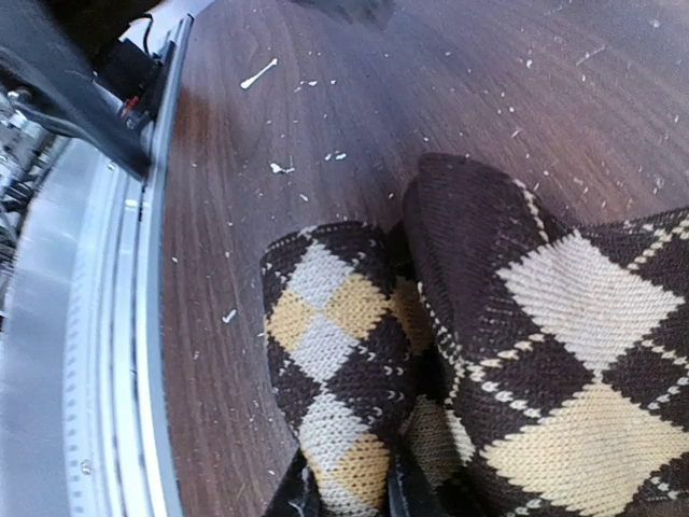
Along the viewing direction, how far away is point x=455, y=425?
7.4 cm.
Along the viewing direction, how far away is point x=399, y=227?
12.4 cm.
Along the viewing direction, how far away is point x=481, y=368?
6.9 cm.
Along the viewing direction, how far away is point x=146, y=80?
33.8 cm.
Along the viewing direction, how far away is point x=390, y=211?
13.0 cm.
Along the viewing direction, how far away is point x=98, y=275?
23.5 cm.
